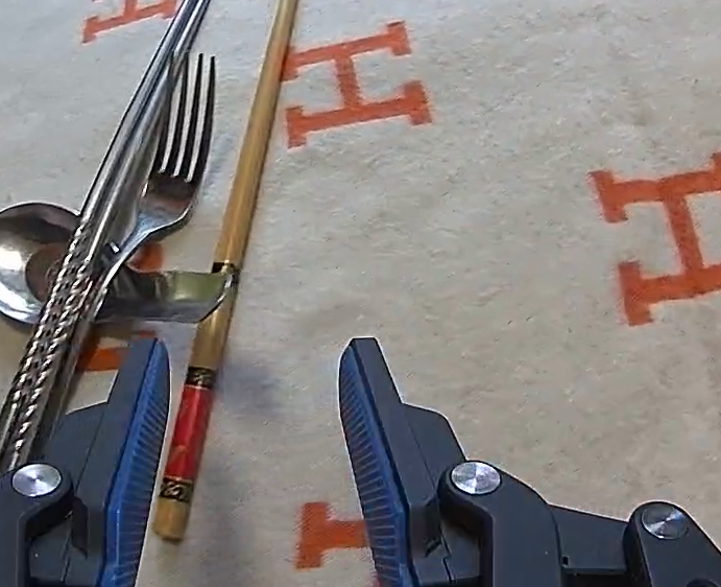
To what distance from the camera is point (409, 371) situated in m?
0.161

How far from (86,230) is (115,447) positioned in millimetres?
120

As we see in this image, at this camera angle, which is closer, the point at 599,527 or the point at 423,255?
the point at 599,527

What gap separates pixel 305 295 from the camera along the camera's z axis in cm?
17.5

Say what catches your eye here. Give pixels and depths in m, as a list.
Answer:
- single wooden chopstick [245,196]: 0.186 m
- orange-and-cream cloth [590,71]: 0.182 m

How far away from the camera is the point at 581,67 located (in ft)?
0.600

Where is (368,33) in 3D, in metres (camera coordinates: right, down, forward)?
(0.005, -0.087, 0.206)

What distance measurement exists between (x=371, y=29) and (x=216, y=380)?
126 millimetres

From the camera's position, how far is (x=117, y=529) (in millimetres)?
73

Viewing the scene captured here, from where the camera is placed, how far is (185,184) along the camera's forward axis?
0.630 ft

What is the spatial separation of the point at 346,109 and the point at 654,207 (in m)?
0.099

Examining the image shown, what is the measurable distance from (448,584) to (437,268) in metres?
0.107

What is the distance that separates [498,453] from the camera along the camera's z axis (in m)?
0.148

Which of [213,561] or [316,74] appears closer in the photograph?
[213,561]

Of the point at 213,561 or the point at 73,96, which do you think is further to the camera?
the point at 73,96

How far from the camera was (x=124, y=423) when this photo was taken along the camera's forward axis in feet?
0.296

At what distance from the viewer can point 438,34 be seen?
0.652ft

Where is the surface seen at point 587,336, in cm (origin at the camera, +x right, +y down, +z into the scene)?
(5.7, 1.2, 15.4)
